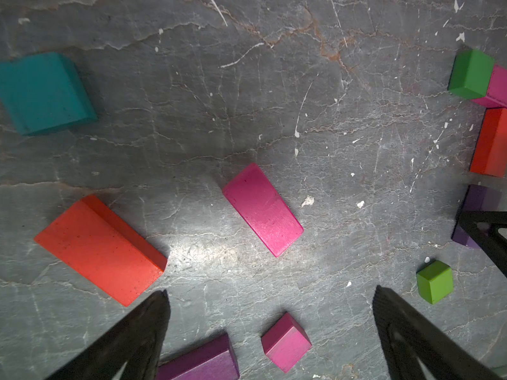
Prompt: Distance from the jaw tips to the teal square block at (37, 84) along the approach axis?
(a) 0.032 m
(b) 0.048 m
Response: b

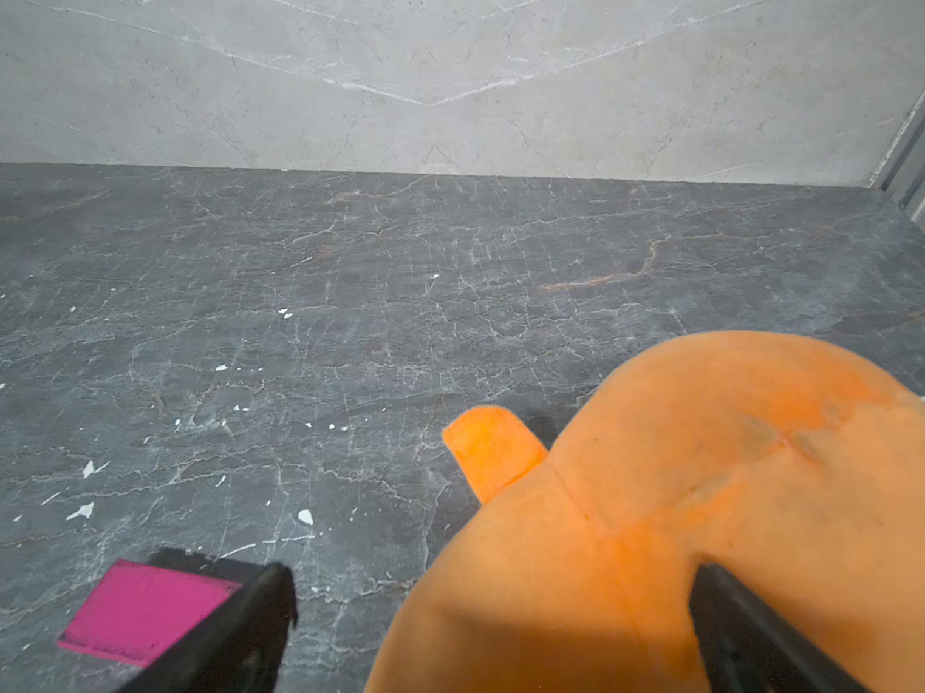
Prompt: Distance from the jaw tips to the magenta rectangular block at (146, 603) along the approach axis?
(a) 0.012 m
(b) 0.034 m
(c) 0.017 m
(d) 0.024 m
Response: b

